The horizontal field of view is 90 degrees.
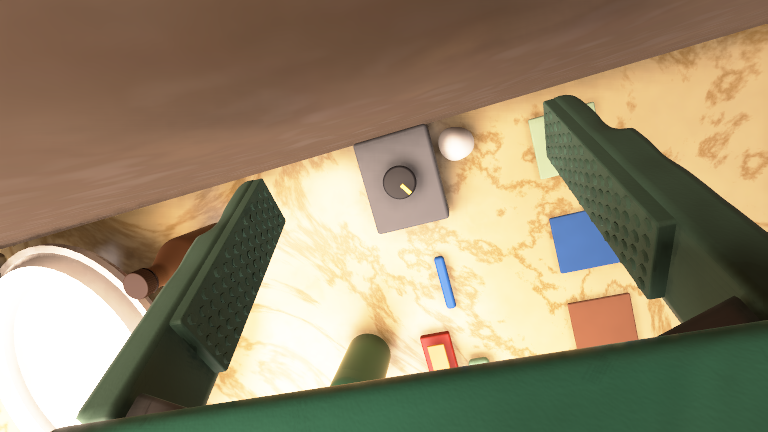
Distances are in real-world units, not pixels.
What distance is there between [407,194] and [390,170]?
0.041 metres

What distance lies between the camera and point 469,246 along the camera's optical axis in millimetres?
609

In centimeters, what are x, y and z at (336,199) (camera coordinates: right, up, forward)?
(-7.8, 2.7, 62.9)

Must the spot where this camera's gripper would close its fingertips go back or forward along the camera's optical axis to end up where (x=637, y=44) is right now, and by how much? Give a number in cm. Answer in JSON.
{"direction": "forward", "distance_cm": 13.4}

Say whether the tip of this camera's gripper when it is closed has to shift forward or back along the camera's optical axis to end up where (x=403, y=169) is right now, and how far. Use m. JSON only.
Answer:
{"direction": "forward", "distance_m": 0.388}

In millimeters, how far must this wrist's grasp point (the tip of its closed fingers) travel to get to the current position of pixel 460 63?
49

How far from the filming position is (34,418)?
63.3 centimetres

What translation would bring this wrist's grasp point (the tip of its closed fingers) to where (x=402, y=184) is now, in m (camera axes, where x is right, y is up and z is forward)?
(0.020, 0.026, 0.389)

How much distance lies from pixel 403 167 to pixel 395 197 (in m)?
0.044

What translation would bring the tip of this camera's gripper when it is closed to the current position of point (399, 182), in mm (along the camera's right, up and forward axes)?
(15, 29, 392)

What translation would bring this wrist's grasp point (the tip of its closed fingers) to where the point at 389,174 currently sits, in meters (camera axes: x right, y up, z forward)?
(0.002, 0.040, 0.392)

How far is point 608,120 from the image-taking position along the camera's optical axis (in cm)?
54.0

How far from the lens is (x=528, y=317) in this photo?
0.616 m

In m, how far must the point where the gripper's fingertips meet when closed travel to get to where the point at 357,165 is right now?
0.473

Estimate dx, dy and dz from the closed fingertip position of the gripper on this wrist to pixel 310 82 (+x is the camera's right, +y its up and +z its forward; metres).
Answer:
(-0.028, 0.021, -0.032)

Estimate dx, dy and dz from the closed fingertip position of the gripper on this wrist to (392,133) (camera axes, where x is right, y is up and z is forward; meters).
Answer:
(0.006, 0.099, 0.400)

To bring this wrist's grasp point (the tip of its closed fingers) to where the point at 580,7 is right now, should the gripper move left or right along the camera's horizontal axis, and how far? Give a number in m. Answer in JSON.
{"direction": "right", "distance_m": 0.053}

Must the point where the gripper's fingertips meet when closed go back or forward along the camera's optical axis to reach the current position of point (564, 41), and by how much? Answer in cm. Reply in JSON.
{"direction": "forward", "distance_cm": 2.6}

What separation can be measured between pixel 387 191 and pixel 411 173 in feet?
0.139

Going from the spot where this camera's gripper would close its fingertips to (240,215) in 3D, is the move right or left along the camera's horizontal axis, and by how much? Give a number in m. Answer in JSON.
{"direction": "left", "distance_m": 0.054}
